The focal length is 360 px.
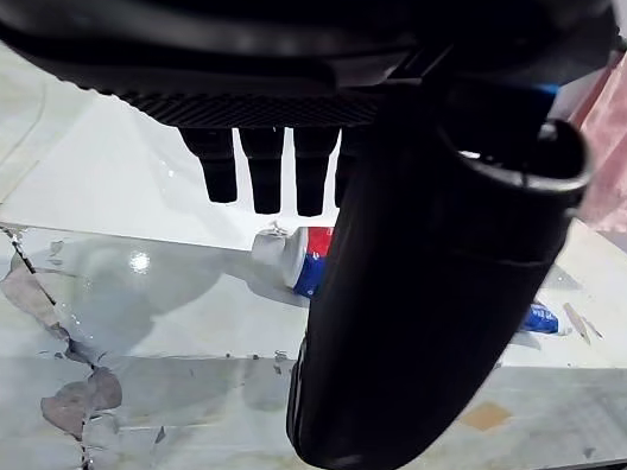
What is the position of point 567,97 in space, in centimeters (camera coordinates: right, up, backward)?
(47.6, 25.7, -69.1)

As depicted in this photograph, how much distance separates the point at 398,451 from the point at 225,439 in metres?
0.16

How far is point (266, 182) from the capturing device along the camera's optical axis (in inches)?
5.75

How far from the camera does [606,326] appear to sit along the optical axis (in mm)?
282

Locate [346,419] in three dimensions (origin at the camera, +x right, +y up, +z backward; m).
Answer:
(0.006, -0.032, -0.062)

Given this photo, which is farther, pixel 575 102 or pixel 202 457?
pixel 575 102

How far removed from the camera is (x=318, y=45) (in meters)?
0.05

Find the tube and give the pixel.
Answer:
(298,261)

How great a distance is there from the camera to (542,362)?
0.22 meters

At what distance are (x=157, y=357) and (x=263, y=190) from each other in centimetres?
8.4

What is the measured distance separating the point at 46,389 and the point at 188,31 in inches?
6.66

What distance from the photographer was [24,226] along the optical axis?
7.96 inches

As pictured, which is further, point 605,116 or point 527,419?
point 605,116

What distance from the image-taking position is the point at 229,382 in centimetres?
17.4

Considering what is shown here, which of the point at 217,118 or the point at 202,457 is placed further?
the point at 202,457

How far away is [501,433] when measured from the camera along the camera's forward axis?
0.872 feet

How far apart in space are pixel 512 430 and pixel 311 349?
11.01 inches

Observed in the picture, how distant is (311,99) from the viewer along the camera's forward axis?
0.202ft
